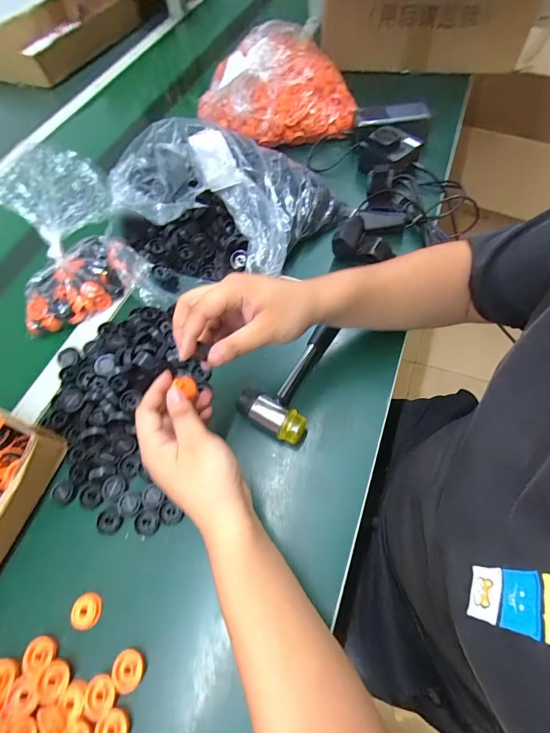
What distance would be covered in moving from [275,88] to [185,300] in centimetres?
52.6

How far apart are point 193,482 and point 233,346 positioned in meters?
0.115

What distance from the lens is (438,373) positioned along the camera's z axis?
123.1 centimetres

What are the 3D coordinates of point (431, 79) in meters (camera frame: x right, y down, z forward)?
(0.320, -0.586, 0.704)

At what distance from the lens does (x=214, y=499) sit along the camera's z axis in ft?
0.873

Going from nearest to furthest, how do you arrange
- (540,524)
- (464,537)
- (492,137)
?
1. (540,524)
2. (464,537)
3. (492,137)

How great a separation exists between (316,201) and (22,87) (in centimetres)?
102.6

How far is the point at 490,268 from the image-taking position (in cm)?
34.7

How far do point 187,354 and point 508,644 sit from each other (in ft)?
0.979

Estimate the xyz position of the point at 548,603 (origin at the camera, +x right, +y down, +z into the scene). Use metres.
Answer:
(0.158, 0.137, 0.199)

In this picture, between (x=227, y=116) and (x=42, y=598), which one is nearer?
(x=42, y=598)

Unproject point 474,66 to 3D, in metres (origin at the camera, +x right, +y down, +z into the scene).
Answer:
(0.398, -0.601, 0.690)

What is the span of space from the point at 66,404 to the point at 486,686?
463mm

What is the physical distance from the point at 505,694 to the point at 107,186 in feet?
2.019

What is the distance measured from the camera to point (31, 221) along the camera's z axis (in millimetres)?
469

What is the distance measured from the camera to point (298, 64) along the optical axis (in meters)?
0.623

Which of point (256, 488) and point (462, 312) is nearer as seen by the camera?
point (256, 488)

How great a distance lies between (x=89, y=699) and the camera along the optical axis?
0.290 metres

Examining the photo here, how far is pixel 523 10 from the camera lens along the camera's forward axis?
61.4 centimetres

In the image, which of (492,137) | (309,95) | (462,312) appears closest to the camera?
(462,312)

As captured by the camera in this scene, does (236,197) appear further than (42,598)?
Yes

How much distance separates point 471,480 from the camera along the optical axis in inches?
12.66

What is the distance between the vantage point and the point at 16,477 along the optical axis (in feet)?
1.125
